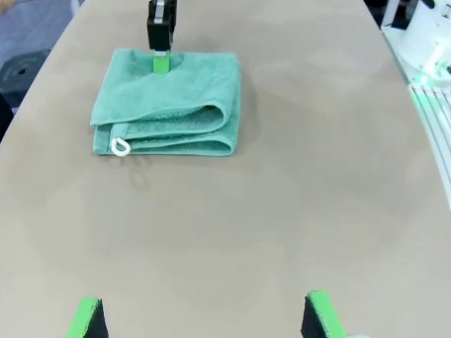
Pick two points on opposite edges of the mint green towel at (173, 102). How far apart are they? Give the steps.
Actual size ≈ 18.6 cm
Edge pixels: (96, 101), (240, 104)
Apparent size = √((240 - 96)² + (104 - 101)²) = 144 px
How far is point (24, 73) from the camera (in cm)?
129.3
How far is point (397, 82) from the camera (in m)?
0.488
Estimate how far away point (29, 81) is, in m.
1.259
